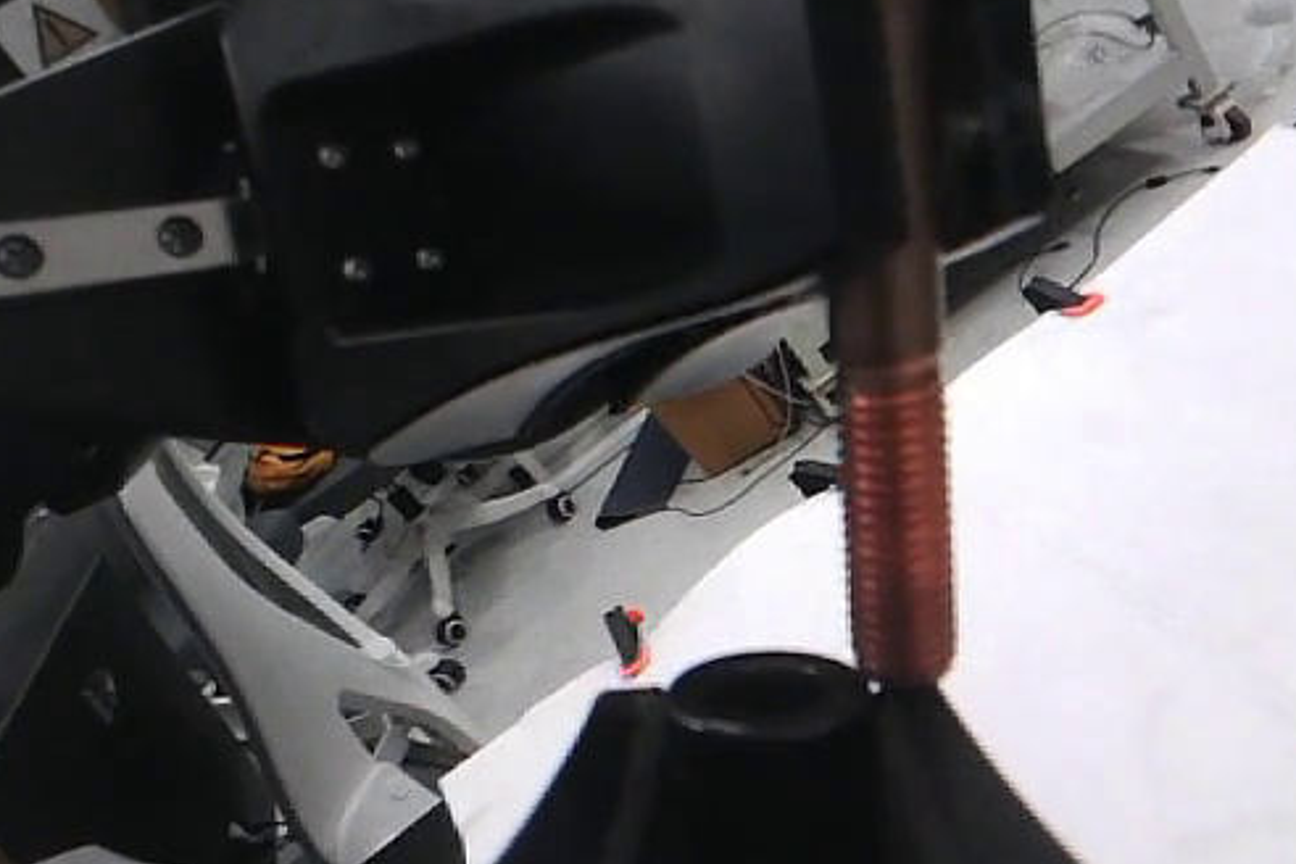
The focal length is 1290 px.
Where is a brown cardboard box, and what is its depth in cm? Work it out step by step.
Location: (730, 422)
Edge pixels: (680, 442), (774, 395)
Size in the image = sqrt((774 - 680)^2 + (442 - 395)^2) = 105 px
Real size ≈ 22.0 cm
Depth = focal length * real size / size in the image = 1290 * 22.0 / 105 = 270.3 cm
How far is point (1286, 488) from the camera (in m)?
0.515
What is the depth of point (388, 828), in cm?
101.2
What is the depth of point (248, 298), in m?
0.154
